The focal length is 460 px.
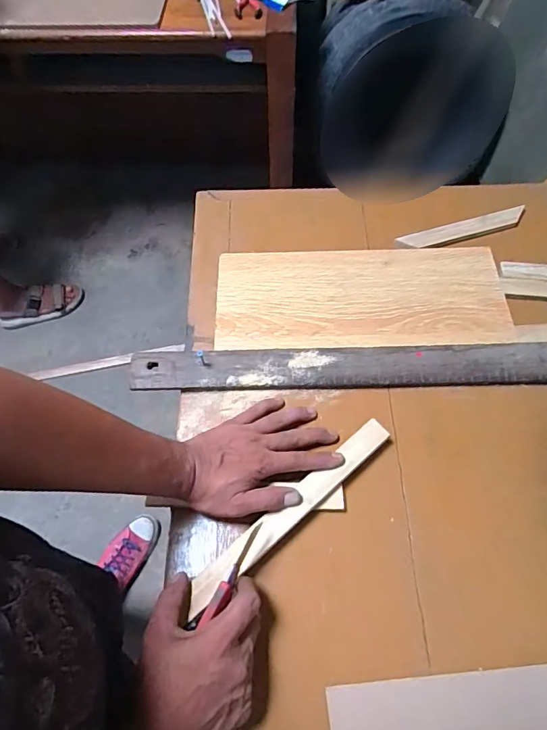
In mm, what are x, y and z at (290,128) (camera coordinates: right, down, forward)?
(45, -642, 1258)

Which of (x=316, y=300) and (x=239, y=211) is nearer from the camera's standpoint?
(x=316, y=300)

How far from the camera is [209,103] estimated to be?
1608mm

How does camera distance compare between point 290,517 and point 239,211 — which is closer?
point 290,517

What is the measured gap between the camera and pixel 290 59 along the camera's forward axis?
109.6cm

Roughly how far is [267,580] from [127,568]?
832 mm

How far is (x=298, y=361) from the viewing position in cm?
55.6

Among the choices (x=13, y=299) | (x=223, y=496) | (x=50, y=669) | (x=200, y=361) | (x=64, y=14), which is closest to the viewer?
(x=50, y=669)

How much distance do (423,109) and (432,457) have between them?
4.479ft

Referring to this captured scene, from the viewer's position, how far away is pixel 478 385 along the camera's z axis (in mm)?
544

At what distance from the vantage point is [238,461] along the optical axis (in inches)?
18.59

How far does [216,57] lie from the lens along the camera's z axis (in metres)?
1.110

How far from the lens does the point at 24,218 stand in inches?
69.81

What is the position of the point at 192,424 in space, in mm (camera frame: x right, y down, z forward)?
(-95, 69, 543)

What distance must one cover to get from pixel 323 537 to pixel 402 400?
0.594 ft

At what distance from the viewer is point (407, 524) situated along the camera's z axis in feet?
1.571

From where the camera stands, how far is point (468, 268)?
2.034 ft

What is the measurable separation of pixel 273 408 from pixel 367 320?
167mm

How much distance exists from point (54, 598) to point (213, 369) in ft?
1.003

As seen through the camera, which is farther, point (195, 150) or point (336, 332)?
point (195, 150)

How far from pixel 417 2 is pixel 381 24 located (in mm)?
101

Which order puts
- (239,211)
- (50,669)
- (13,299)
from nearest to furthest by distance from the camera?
(50,669)
(239,211)
(13,299)

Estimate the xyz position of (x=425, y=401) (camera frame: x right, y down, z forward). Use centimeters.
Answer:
(17.8, 4.3, 54.3)
